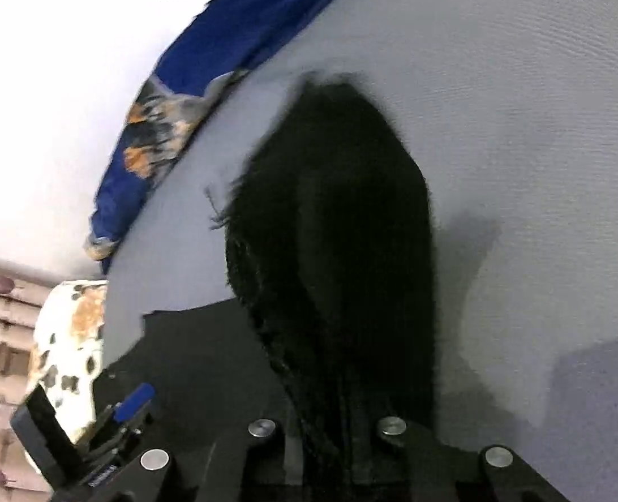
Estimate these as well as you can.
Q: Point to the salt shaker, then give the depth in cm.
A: no salt shaker in this image
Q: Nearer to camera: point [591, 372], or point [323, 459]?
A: point [323, 459]
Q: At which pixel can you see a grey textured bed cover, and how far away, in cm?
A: [579, 110], 16.2 cm
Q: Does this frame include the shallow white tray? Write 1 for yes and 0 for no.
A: 0
